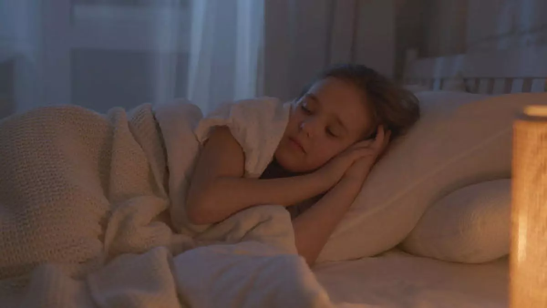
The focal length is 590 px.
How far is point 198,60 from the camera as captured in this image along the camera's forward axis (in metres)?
2.00

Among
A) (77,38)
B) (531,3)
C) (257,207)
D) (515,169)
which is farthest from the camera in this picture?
(77,38)

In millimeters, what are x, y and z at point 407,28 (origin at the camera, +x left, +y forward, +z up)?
(-514, 2250, 482)

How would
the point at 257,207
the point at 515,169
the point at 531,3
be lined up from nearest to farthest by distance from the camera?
the point at 515,169 → the point at 257,207 → the point at 531,3

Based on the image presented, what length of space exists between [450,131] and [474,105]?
0.07 meters

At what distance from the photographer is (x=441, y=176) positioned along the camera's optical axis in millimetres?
1088

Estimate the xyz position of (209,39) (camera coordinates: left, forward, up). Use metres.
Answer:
(0.22, 1.99, 0.39)

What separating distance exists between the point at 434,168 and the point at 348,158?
0.52 feet

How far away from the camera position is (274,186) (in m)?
1.04

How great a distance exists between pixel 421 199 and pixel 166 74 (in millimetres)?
1178

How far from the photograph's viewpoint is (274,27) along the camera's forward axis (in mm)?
2033

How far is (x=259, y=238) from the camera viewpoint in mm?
945

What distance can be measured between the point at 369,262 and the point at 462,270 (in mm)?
160

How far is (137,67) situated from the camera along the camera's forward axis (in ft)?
6.61

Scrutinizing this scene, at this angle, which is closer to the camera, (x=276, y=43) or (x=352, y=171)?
(x=352, y=171)

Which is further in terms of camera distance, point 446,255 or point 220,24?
point 220,24

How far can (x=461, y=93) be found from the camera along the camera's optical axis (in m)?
1.25

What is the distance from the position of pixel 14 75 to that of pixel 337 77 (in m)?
1.24

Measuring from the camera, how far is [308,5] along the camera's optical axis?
82.0 inches

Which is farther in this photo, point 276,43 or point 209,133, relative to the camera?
point 276,43

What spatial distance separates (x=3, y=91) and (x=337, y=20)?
3.81ft

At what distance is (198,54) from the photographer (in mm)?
2008

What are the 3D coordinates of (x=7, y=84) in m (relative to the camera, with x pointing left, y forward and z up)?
(0.88, 1.93, 0.23)
